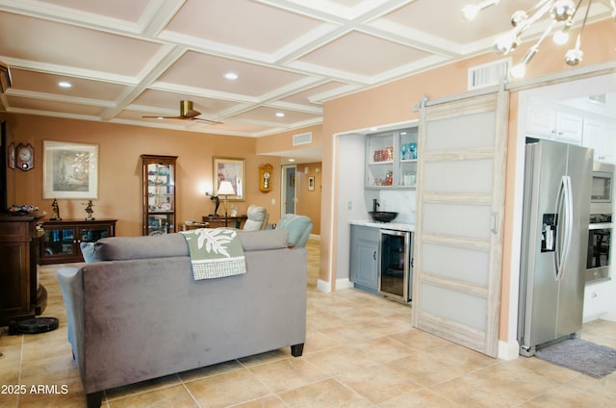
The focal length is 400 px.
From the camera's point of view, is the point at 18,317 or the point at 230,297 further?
the point at 18,317

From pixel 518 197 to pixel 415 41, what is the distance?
4.96ft

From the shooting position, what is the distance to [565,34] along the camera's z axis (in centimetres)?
161

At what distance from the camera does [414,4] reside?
8.87ft

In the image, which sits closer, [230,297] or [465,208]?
[230,297]

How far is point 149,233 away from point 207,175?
1.63m

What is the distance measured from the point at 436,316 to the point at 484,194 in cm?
123

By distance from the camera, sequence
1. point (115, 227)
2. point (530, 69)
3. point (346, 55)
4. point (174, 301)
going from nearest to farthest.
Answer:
point (174, 301) < point (530, 69) < point (346, 55) < point (115, 227)

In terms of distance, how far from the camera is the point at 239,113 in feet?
20.5

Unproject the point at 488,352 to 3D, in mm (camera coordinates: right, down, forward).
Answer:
(1483, 1222, 3285)

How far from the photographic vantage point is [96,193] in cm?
713

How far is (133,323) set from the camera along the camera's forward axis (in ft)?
7.96

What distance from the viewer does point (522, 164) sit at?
3.24 meters

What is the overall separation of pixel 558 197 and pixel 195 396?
3.25 metres

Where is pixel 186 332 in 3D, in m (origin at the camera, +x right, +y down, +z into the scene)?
(-0.80, 0.84, 2.61)

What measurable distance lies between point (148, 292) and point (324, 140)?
3.45 metres

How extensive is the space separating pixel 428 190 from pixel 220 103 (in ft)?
11.2

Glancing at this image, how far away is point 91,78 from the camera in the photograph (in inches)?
176

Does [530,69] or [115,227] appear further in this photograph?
[115,227]

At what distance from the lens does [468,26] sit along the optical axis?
3051mm

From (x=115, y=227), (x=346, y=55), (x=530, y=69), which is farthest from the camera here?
(x=115, y=227)

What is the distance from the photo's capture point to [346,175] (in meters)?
5.36

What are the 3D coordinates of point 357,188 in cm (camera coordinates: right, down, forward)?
(68, -22, 551)
